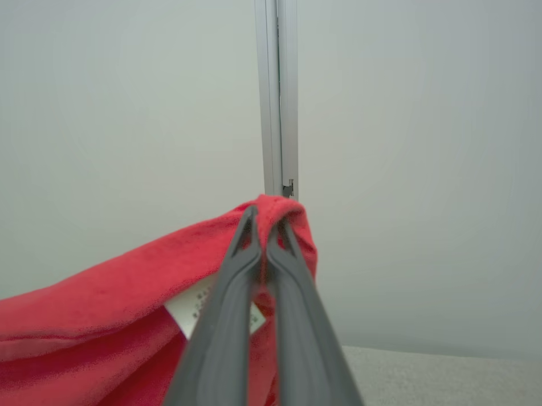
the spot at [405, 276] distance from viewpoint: 55.7 cm
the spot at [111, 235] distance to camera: 68.1 cm
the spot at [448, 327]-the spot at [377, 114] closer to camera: The spot at [377, 114]
